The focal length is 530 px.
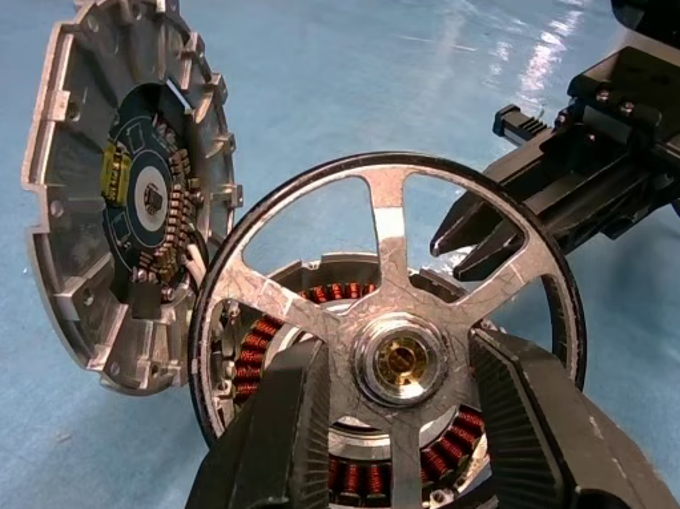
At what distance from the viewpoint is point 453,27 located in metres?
0.484

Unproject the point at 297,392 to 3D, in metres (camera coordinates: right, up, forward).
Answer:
(-0.006, -0.020, 0.076)

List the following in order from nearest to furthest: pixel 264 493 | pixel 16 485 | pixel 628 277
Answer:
pixel 264 493, pixel 16 485, pixel 628 277

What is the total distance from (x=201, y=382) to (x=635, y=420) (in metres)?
0.160

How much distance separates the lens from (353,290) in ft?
0.490

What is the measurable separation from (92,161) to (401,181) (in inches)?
2.45

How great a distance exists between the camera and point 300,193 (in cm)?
10.2

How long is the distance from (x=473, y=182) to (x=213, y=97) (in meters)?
0.091

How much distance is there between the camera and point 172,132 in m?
0.147

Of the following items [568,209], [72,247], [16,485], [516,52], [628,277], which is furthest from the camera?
[516,52]

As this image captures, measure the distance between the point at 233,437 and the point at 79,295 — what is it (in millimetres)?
48

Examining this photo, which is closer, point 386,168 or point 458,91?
point 386,168

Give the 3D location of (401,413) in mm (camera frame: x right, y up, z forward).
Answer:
(12, -31, 99)

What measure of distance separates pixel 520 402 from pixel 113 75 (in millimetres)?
103

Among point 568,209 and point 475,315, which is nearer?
point 475,315

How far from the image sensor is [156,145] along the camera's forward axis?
5.43 inches

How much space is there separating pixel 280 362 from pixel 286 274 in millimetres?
70

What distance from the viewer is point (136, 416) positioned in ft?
0.540

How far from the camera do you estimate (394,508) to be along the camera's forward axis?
103 millimetres

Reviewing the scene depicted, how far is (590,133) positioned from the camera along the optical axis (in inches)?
7.20

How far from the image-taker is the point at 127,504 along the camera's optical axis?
0.144 m

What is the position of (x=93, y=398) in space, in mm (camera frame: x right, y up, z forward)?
(-80, -47, 168)

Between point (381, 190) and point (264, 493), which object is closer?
point (264, 493)
